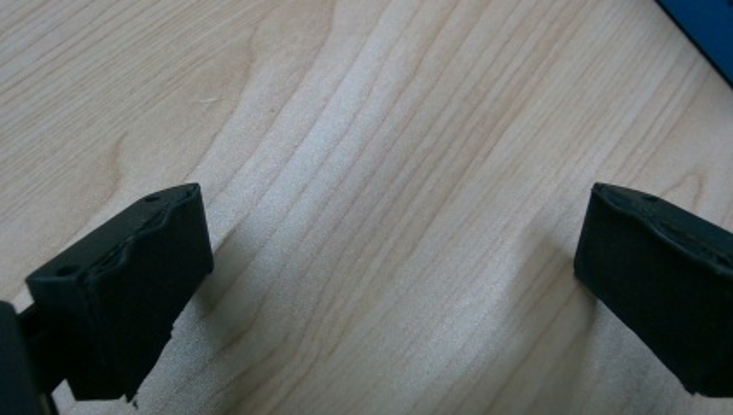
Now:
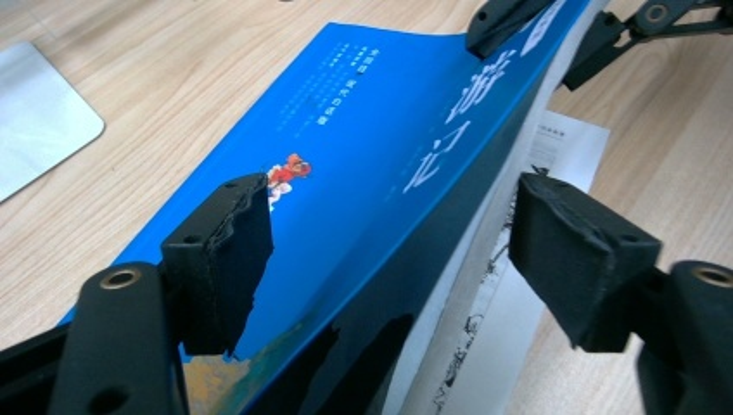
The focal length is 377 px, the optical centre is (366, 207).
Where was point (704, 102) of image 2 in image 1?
out of view
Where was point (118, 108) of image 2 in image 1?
out of view
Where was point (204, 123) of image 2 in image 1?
out of view
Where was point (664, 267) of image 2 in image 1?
out of view
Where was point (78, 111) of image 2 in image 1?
out of view
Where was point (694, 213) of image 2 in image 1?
out of view
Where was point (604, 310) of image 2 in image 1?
on the gripper
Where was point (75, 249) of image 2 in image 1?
[130, 22]
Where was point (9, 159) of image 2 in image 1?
out of view
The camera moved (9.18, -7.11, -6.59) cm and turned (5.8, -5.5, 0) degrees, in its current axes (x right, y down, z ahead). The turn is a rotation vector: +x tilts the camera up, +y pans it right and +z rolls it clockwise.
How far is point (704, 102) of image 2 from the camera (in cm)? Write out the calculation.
Same point in image 1: out of view, so can't triangulate
Estimated depth ≈ 21.4 cm
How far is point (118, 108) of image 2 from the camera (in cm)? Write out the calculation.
Same point in image 1: out of view, so can't triangulate
Estimated depth ≈ 24.7 cm
